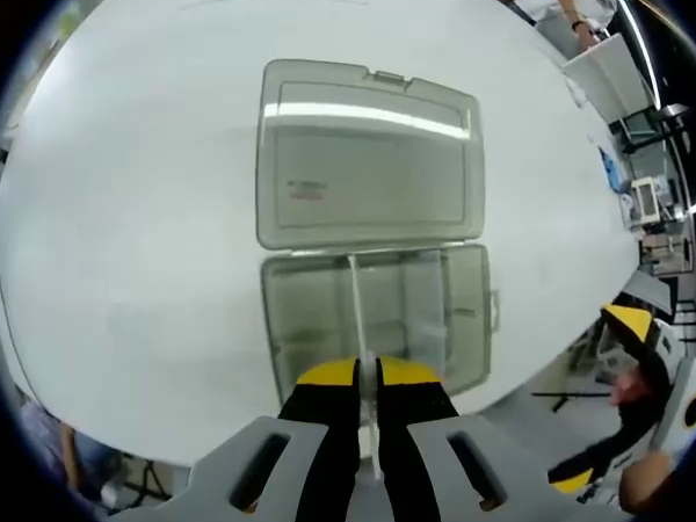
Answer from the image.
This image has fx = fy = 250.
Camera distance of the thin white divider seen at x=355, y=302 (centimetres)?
18.7
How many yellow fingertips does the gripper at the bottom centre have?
It has two yellow fingertips.
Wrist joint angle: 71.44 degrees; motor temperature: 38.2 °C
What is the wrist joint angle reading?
The wrist joint angle is 71.44 degrees.
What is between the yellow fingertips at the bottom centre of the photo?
A thin whitish divider
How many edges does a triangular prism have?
A triangular prism has nine edges.
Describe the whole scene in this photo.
An open, see-through plastic case with compartments lies on a large white table, with its lid folded back. A grey and black gripper reaches into it from the bottom of the photo. Around the table there is a cluttered room with equipment and parts of people in view.
